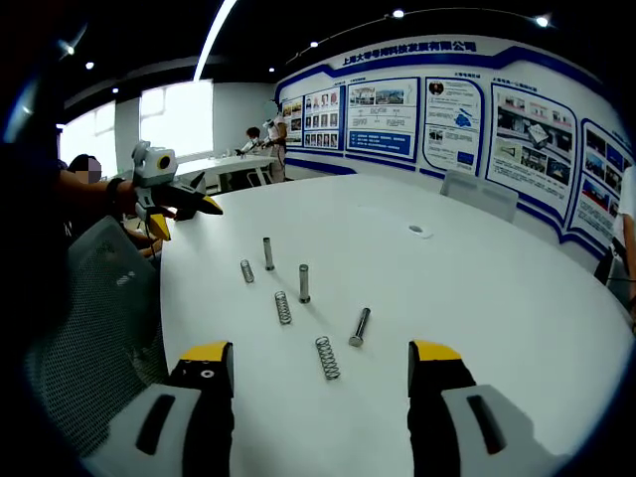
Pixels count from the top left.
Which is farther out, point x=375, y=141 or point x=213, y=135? point x=213, y=135
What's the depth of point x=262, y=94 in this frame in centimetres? around 373.4 cm
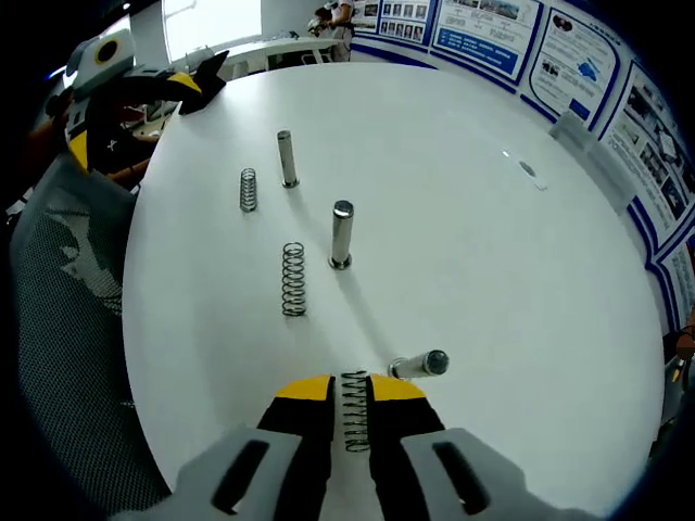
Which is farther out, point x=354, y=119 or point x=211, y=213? point x=354, y=119
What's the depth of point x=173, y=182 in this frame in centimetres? around 21.2 cm
